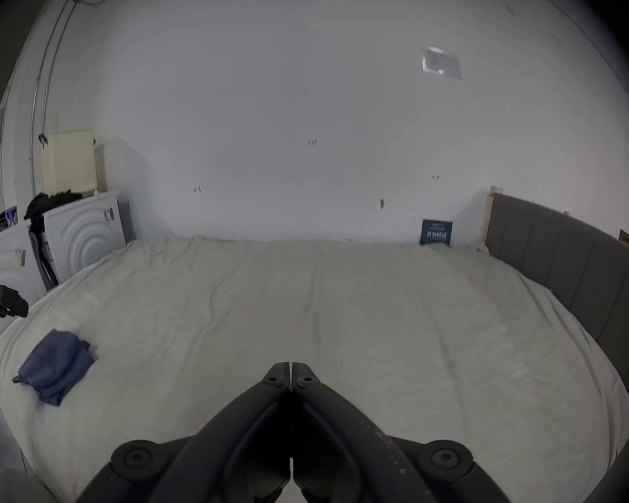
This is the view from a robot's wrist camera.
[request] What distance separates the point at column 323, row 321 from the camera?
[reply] 47.1 centimeters
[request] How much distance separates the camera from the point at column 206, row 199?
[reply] 112.6 centimeters
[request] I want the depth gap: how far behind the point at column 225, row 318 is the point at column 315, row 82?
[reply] 41.3 centimeters
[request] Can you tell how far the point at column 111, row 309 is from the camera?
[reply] 44.2 centimeters
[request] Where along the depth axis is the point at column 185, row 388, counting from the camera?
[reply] 28.1 centimeters
